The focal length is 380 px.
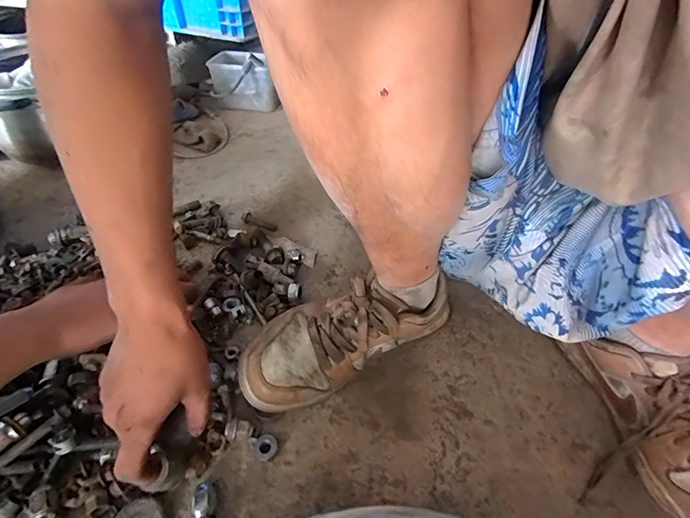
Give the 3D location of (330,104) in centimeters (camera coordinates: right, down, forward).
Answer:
(-0.7, -7.4, 17.7)

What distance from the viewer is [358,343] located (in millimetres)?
383

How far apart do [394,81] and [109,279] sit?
9.93 inches

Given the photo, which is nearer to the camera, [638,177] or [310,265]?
[638,177]

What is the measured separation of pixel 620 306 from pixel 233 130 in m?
0.80

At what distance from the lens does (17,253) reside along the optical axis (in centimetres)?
55.2

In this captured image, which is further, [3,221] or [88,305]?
[3,221]

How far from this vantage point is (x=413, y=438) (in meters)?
0.40

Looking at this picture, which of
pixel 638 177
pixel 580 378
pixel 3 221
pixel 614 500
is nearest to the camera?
pixel 638 177

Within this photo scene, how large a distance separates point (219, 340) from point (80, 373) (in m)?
0.14

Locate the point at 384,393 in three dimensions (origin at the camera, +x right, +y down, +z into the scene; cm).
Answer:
(4.5, 15.1, 43.5)

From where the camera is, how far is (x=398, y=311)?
383 millimetres

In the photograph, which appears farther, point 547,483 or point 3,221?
point 3,221

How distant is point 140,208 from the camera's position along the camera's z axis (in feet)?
0.87

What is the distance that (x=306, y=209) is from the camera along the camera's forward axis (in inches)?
25.91

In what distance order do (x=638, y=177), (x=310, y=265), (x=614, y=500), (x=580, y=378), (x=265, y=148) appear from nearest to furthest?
1. (x=638, y=177)
2. (x=614, y=500)
3. (x=580, y=378)
4. (x=310, y=265)
5. (x=265, y=148)

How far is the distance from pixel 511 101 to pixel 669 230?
0.418 ft

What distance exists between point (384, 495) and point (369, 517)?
0.13 metres

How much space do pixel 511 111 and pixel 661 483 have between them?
373 mm

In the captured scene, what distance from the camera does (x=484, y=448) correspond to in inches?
15.54

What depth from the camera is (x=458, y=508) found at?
35.7 cm

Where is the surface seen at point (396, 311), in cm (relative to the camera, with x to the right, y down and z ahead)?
(5.2, 5.2, 38.1)

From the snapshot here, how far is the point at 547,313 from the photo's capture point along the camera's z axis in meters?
0.36
